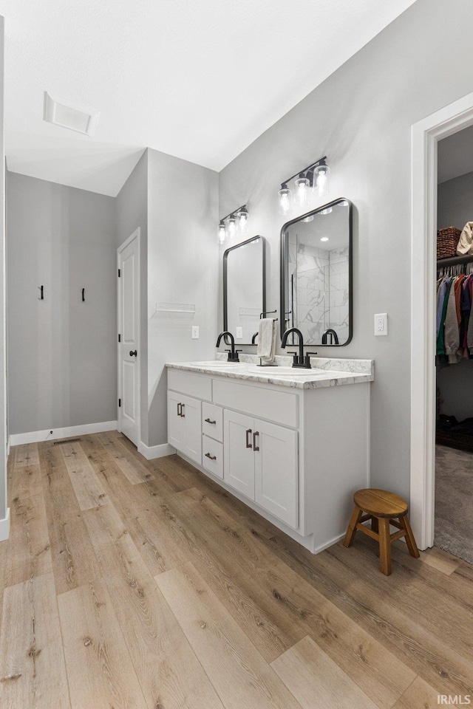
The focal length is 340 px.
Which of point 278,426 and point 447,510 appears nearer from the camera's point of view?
point 278,426

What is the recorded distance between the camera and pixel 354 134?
75.8 inches

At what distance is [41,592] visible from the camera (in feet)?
4.54

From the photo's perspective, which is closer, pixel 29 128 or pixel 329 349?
pixel 329 349

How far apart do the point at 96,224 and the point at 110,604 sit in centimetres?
364

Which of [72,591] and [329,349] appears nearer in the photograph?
[72,591]

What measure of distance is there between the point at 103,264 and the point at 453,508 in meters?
3.88

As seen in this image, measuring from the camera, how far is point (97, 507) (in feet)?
6.89

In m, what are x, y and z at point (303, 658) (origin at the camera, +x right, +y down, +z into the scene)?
(0.22, 0.98, 1.08)

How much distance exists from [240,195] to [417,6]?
160cm

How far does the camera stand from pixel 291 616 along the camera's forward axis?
49.3 inches

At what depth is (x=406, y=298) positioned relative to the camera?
169 centimetres

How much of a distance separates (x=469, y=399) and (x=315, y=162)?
2893 millimetres

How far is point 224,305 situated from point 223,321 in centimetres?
15

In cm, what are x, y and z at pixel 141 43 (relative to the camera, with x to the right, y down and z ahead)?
(-54, -176, 190)

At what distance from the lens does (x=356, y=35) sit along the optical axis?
1.81 m

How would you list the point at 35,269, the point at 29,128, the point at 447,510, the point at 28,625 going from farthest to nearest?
the point at 35,269 → the point at 29,128 → the point at 447,510 → the point at 28,625

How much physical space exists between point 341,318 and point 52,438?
3159 mm

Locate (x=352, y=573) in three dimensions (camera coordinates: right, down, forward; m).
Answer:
(0.51, 0.96, 1.48)

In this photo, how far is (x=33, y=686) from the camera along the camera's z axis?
1003mm

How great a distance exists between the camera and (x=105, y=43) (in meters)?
1.91

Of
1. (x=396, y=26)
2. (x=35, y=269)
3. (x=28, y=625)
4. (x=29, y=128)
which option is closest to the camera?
(x=28, y=625)

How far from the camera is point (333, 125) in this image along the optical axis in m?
2.05
